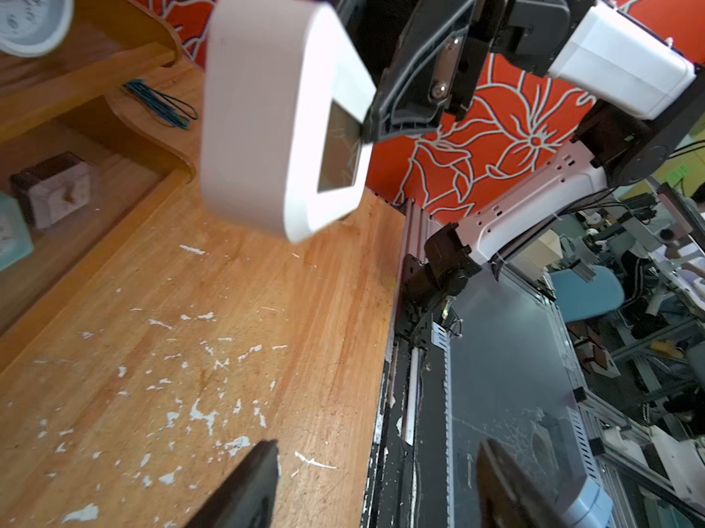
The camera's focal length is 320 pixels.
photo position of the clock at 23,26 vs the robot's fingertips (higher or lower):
Higher.
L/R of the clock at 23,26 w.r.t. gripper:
Left.
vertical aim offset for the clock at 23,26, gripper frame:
133 mm up.
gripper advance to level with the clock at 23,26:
211 mm.
